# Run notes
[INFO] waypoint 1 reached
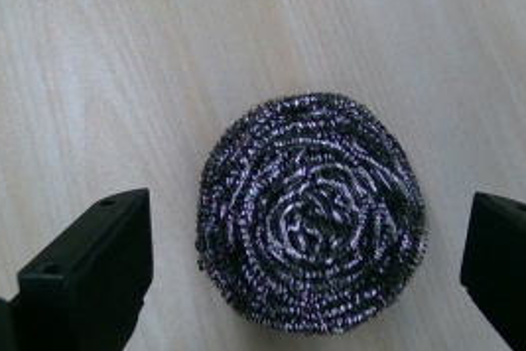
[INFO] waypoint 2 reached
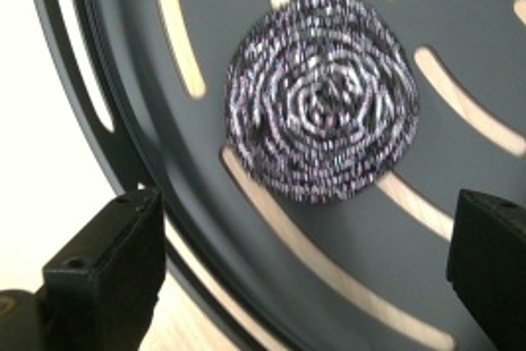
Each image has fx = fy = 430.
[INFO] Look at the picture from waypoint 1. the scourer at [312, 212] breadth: 5.5 cm
